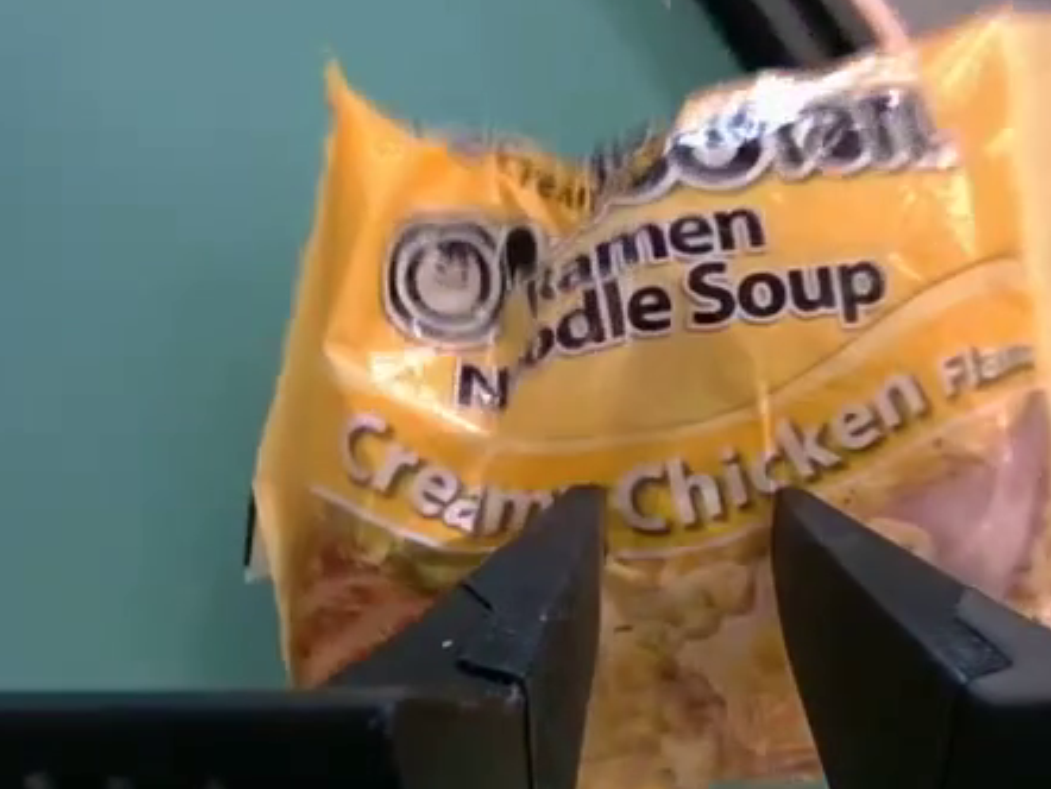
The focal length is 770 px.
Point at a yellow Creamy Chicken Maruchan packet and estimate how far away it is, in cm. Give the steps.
Position in the image: (681, 333)
Endpoints: (634, 146), (752, 780)
Span in pixels = √((752 - 634)² + (780 - 146)²) = 645 px
Actual span ≈ 9.3 cm
Depth = focal length × actual span / span in pixels = 770 × 9.3 / 645 = 11.1 cm
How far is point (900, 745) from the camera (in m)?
0.07
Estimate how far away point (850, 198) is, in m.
0.11
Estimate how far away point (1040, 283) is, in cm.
11.2
